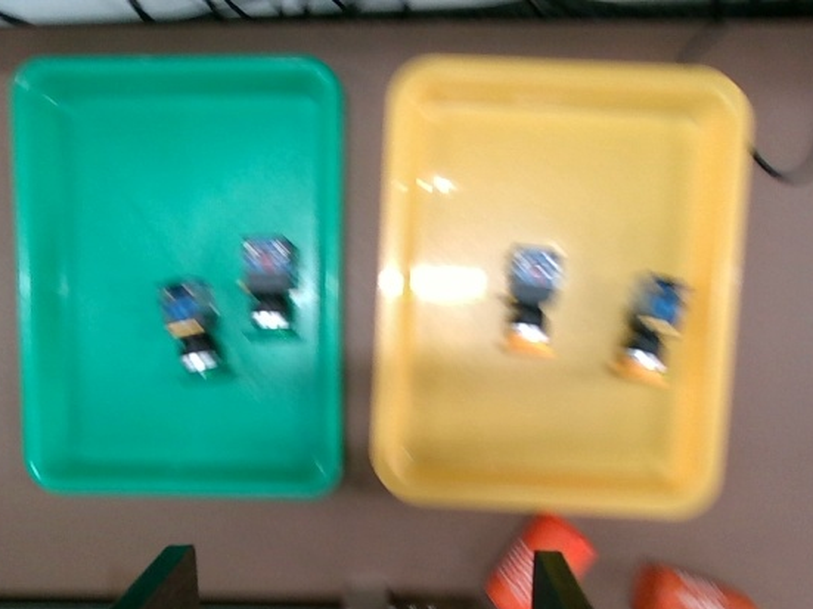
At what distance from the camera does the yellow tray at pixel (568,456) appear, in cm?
46.1 centimeters.
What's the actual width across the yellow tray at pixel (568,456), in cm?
27.1 centimeters.
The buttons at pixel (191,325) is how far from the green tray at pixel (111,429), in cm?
12.5 centimeters.
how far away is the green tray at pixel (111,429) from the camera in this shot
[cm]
46.7 centimeters.
